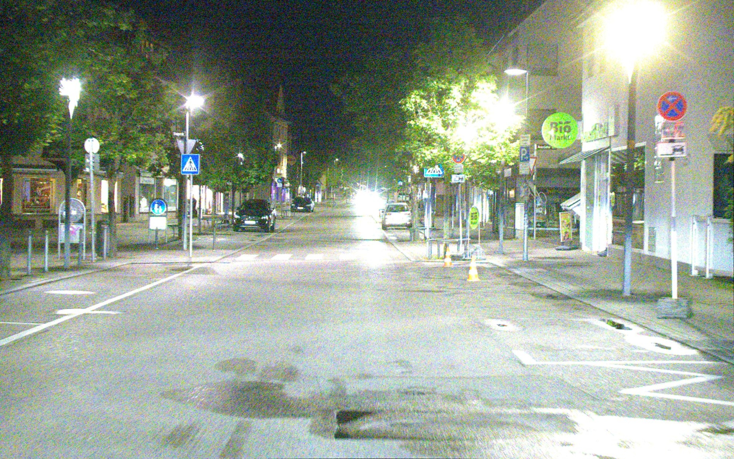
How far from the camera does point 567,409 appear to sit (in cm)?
1012

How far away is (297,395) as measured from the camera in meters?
10.9

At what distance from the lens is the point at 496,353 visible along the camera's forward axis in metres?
14.0

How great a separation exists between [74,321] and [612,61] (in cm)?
2393

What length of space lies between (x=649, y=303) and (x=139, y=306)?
787 centimetres

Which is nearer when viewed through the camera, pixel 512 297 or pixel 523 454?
pixel 523 454

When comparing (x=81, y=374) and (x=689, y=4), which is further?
(x=689, y=4)

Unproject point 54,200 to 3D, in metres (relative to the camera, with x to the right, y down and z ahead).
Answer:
(-15.71, -1.22, 66.31)

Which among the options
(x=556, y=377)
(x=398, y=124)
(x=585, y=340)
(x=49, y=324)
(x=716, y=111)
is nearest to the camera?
(x=556, y=377)

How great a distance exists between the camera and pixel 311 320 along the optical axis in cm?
1805

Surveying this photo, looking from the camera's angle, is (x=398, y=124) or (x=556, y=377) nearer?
(x=556, y=377)

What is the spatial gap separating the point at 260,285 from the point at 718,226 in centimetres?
936

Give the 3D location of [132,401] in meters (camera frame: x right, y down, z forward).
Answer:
(-1.88, 1.43, 10.63)

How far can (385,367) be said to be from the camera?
12.8m

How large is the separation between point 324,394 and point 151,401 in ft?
4.65

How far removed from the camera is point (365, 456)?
8209 millimetres

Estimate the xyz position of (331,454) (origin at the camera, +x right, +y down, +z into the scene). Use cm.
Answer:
(-21, 143, 824)

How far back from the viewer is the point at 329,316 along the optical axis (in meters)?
18.8

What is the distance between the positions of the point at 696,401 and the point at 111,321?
944 centimetres

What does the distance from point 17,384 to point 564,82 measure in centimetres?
4776

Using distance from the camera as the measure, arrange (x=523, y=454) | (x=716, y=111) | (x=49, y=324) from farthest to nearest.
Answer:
1. (x=716, y=111)
2. (x=49, y=324)
3. (x=523, y=454)

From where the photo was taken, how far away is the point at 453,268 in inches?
1247

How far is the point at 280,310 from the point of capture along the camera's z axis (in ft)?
64.8
